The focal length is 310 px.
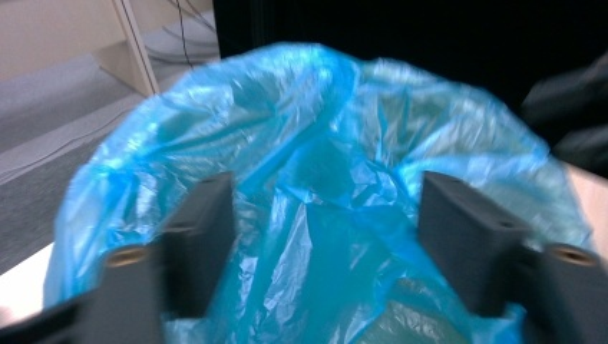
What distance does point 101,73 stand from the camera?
1757mm

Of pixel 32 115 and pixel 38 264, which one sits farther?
pixel 32 115

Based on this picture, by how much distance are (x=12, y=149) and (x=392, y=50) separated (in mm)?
1625

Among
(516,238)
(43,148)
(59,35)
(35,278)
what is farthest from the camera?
(43,148)

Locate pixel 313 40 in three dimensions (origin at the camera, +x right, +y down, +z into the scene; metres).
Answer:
(0.042, -0.593, 1.399)

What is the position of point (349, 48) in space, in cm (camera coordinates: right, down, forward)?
(18.9, -52.0, 129.7)

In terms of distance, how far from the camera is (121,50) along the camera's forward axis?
1.484 m

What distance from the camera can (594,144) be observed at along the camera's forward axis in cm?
19.4

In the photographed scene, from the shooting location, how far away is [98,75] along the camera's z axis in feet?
5.714

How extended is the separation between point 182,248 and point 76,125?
174.7cm

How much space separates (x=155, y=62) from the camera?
5.932 feet

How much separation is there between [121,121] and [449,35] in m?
1.447

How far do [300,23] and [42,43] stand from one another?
3.294ft

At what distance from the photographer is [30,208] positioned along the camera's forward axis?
1120mm

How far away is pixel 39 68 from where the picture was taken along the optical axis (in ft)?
3.894

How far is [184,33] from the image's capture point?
203.0cm

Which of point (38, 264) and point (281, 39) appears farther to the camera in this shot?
point (281, 39)
